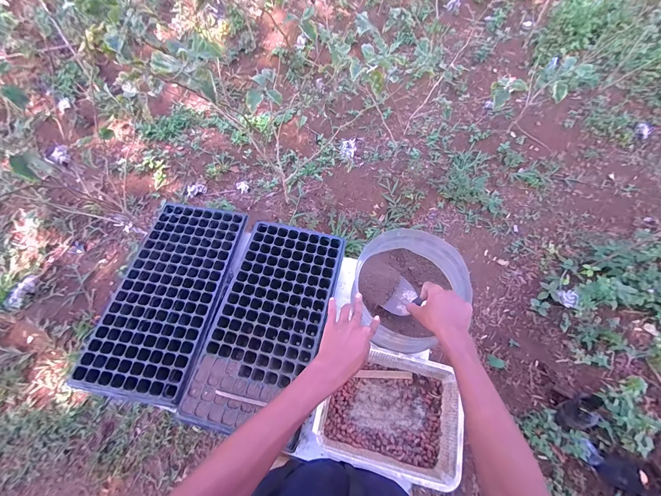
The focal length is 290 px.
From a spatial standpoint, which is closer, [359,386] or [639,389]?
[359,386]

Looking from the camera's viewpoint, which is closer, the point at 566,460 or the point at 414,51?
the point at 566,460

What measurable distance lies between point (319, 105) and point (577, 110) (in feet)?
5.937

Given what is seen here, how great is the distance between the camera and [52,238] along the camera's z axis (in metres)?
1.863

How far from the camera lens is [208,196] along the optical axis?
1950 millimetres

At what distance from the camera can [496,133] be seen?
1.952 m

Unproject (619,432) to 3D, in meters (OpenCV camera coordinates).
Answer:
(1.134, 0.724, 1.136)

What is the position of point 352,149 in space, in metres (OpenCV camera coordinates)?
(0.155, -0.701, 2.057)

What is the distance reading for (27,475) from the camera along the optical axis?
126.7 cm

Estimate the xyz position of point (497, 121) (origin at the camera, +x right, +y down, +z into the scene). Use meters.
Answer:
(1.238, -0.939, 2.147)

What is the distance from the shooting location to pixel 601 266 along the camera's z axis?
1491 millimetres

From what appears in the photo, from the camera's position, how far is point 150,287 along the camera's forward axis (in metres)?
0.779

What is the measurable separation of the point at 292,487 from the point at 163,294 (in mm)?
562

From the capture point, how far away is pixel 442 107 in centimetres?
224.6

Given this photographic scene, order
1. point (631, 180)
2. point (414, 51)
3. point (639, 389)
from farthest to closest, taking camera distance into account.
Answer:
point (414, 51) → point (631, 180) → point (639, 389)

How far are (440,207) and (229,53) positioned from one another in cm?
209.9

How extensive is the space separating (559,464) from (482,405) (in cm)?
124.6

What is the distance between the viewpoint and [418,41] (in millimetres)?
2293

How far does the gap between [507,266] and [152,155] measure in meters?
2.377

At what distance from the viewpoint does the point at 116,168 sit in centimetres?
196.2

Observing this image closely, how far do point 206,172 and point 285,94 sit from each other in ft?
3.079

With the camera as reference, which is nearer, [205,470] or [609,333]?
[205,470]

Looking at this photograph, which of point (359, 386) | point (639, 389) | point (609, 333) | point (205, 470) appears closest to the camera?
point (205, 470)
